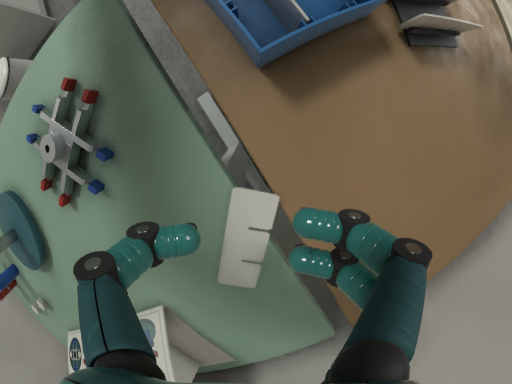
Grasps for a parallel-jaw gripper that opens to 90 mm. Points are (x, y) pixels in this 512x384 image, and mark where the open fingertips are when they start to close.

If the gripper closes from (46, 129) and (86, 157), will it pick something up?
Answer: Yes

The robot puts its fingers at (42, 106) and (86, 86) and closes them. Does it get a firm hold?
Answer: No

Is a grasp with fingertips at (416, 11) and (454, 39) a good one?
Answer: No

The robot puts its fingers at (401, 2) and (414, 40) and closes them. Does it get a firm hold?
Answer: No

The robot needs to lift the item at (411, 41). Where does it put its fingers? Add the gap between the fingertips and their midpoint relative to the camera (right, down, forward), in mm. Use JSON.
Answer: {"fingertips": [[445, 14], [463, 42]], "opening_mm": 42, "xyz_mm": [242, -199, 128]}

